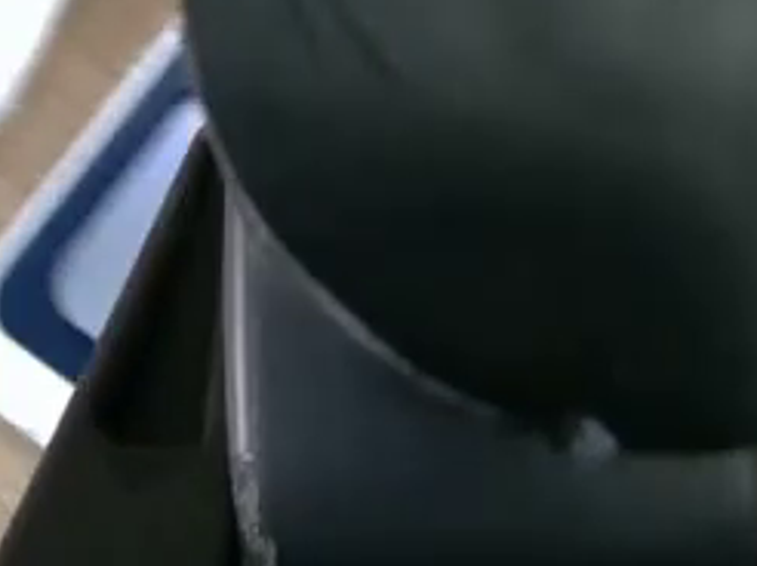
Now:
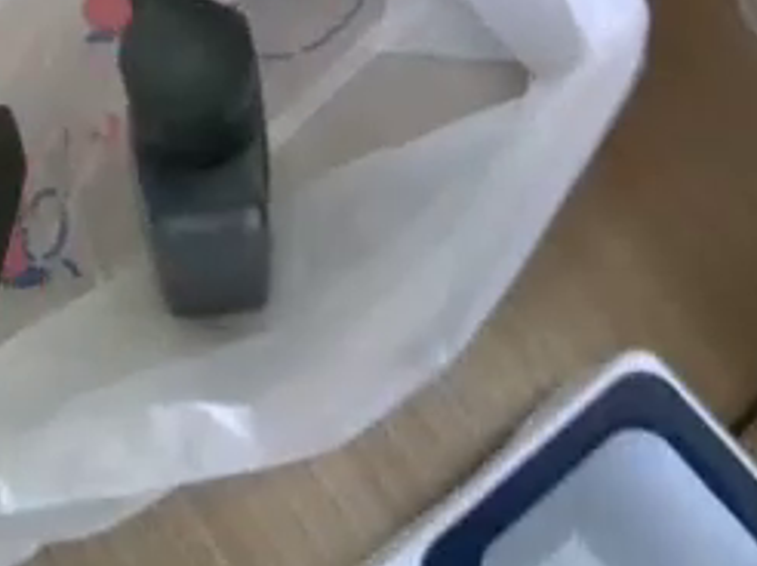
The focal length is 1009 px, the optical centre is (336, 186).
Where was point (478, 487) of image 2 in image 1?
[42, 209]
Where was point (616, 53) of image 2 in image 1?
out of view
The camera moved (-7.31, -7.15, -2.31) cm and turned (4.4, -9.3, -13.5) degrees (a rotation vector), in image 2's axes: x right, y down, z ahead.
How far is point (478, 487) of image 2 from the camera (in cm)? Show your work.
Match in image 1: (42, 209)
Lens distortion: small
Without the rotation = (42, 209) rotated by (-4.4, 9.3, 13.5) degrees = (205, 236)
Parallax in x = 205 - 478 = -273 px
Pixels from centre = 205 - 336 = -131 px
Depth = (focal length × move right - pixels from centre × move ahead) / parallax = (1009 × (-7.31) - (-131) × (-2.31)) / (-273) = (-7375.79 - 302.61) / (-273) = -7678.4 / (-273) = 28.1 cm
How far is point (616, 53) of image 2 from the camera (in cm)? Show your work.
Match in image 1: out of view, so can't triangulate
Estimated depth ≈ 32.3 cm
